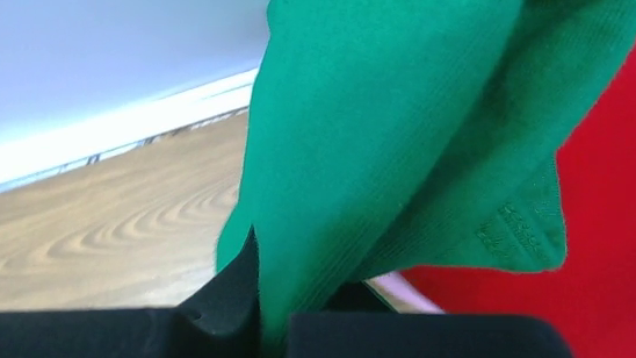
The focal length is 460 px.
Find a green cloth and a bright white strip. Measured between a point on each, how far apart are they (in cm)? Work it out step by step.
Green cloth: at (447, 36), depth ≈ 9.3 cm
Bright white strip: at (1, 164), depth ≈ 39.5 cm
Difference in the image plane ≈ 30.1 cm
Depth difference = 39.5 - 9.3 = 30.2 cm
Distance = √(difference in the image plane² + depth difference²) = √(30.1² + 30.2²) = 42.6 cm
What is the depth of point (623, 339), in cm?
21.1
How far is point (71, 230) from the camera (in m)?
0.376
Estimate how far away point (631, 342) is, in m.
0.210
